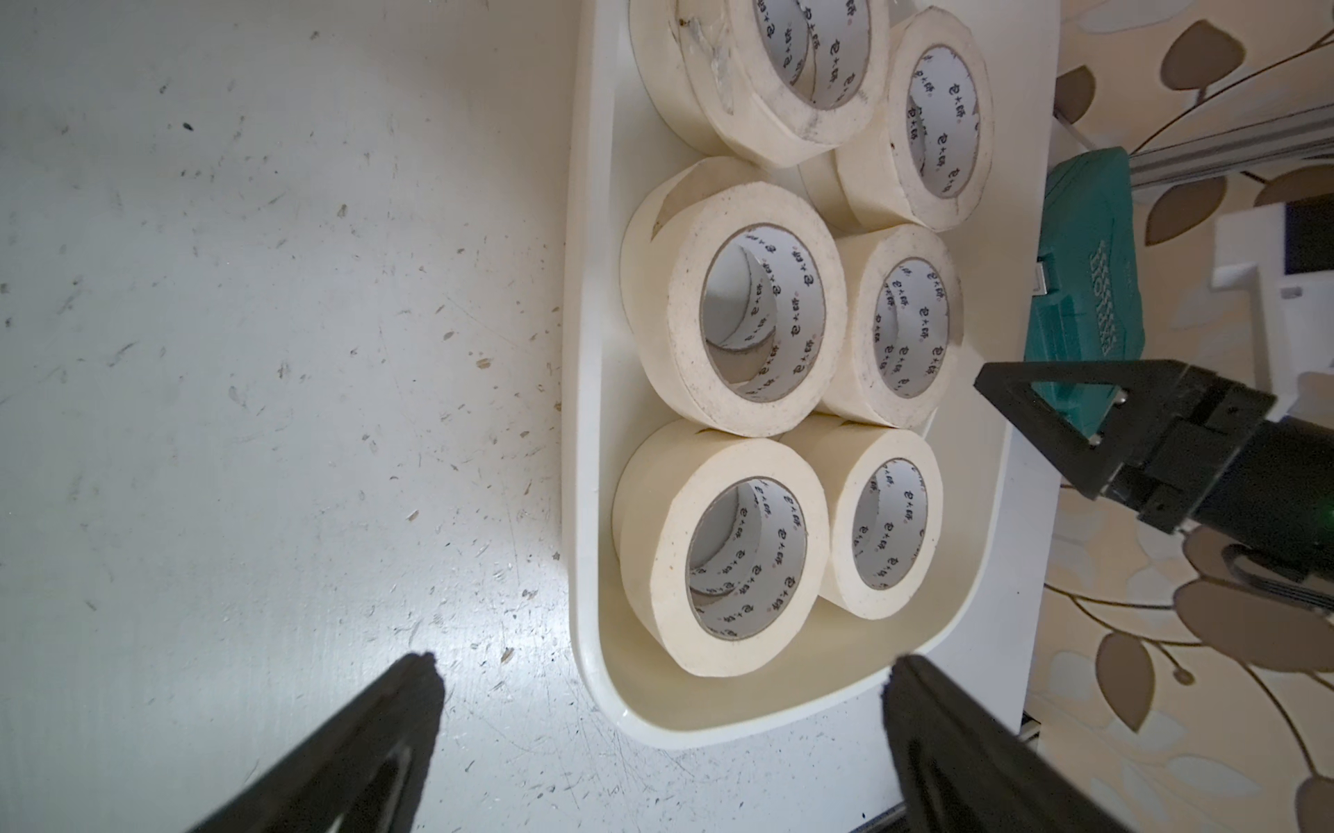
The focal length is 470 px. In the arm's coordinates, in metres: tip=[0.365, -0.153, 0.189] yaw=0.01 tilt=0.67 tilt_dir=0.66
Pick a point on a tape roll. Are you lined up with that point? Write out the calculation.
Tape roll: pixel (720, 570)
Where the gripper would land if it went straight down: (487, 494)
Offset right in the image ≈ 0.136 m
Offset up in the image ≈ -0.061 m
Image right, in the arm's axes = (cos(yaw), sin(yaw)) = (cos(0.01), sin(0.01)) = (1.000, 0.010)
Image up, in the arm's axes = (-sin(yaw), cos(yaw)) = (-0.010, 1.000)
Move = offset right * image right + offset up * image up = 0.136 * (1.000, 0.010) + (-0.061) * (-0.010, 1.000) = (0.137, -0.060) m
Target = tip + move = (0.365, -0.153) + (0.137, -0.060) = (0.502, -0.213) m
Length of the move = sqrt(0.137^2 + (-0.060)^2) = 0.150 m
Lined up (within 0.02 m)? 0.150 >= 0.02, so no
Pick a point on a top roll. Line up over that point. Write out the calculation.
Top roll: pixel (803, 108)
Where the gripper would land if it went straight down: (487, 494)
Offset right in the image ≈ 0.134 m
Offset up in the image ≈ 0.178 m
Image right, in the arm's axes = (cos(yaw), sin(yaw)) = (cos(0.01), sin(0.01)) = (1.000, 0.010)
Image up, in the arm's axes = (-sin(yaw), cos(yaw)) = (-0.010, 1.000)
Move = offset right * image right + offset up * image up = 0.134 * (1.000, 0.010) + 0.178 * (-0.010, 1.000) = (0.132, 0.179) m
Target = tip + move = (0.365, -0.153) + (0.132, 0.179) = (0.497, 0.026) m
Length of the move = sqrt(0.132^2 + 0.179^2) = 0.222 m
Lined up before the move (within 0.02 m)? 0.222 >= 0.02, so no
